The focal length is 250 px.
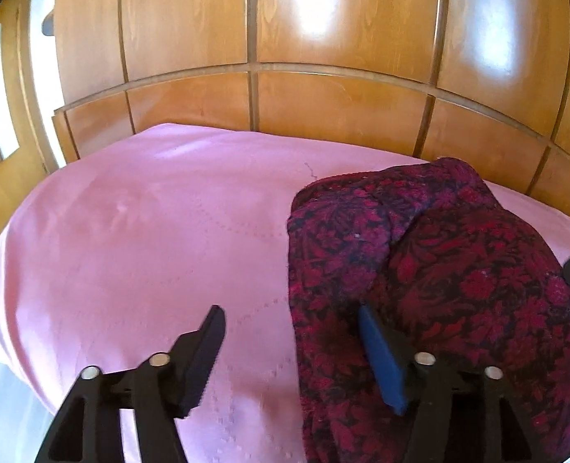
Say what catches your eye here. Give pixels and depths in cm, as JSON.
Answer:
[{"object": "pink bedspread", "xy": [136, 236], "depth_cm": 26.5}, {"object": "glossy wooden panelled headboard", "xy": [333, 104], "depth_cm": 49.4}]

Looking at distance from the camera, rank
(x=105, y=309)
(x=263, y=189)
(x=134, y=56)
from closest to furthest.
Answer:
(x=105, y=309), (x=263, y=189), (x=134, y=56)

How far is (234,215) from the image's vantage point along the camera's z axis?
0.942 ft

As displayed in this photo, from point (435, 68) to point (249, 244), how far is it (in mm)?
515

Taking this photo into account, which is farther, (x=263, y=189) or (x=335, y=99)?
(x=335, y=99)

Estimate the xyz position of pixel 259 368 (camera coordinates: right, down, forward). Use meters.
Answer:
(-0.019, 0.096, 0.160)

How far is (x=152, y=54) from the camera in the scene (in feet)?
1.503

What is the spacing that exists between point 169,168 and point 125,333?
290mm

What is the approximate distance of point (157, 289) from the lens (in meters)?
0.211

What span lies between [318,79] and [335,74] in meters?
0.039

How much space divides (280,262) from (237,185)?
147 mm

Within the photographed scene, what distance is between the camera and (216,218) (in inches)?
11.21

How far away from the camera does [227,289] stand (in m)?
0.212

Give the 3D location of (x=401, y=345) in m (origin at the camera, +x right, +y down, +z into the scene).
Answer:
(0.043, 0.042, 0.080)

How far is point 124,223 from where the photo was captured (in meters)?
0.284

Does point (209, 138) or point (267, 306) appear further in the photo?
point (209, 138)

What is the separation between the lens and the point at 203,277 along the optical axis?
223mm

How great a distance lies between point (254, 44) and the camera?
0.437 metres
